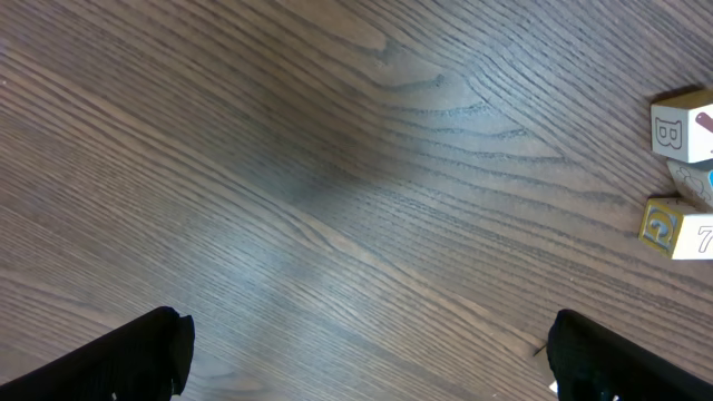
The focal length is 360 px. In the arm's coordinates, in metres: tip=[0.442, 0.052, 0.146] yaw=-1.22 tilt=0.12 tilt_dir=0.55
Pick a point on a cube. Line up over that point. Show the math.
Cube: at (682, 115)
Spot straight below the gripper: (362, 175)
Error right in the picture: about 0.172 m
Error up in the picture: about 0.045 m
Picture right, in the arm's axes = (cos(yaw), sin(yaw)) = (cos(-1.22), sin(-1.22)) = (0.344, -0.939)
Picture up, in the arm's axes = (-sin(yaw), cos(yaw)) = (0.939, 0.344)
Move = error right * picture right + error up * picture up = 0.172 * (0.344, -0.939) + 0.045 * (0.939, 0.344) = (0.101, -0.146) m
Goal = tip + move = (0.442, 0.052) + (0.101, -0.146) = (0.543, -0.094) m
Distance to move = sqrt(0.101^2 + (-0.146)^2) = 0.178 m
Lined up to begin with (within 0.02 m)? 0.178 >= 0.02, so no
